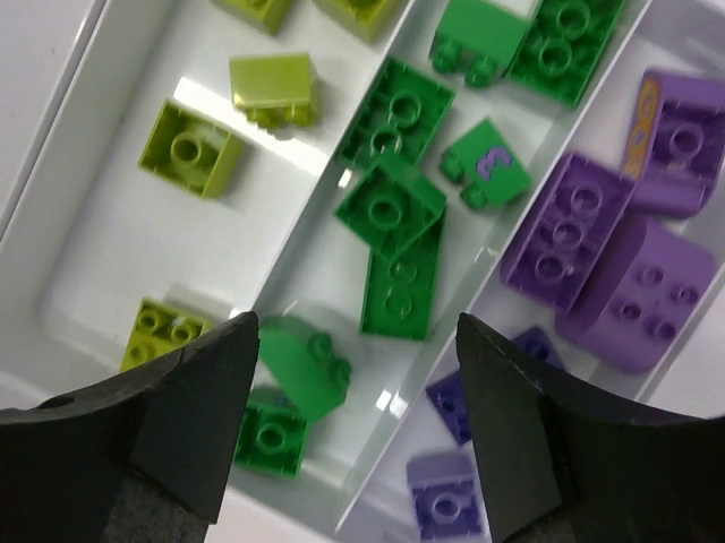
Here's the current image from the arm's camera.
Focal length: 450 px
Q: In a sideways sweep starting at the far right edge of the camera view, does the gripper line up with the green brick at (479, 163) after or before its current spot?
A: before
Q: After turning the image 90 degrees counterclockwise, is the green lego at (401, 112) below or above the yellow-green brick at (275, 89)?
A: above
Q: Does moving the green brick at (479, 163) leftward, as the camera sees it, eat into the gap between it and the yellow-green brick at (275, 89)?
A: yes
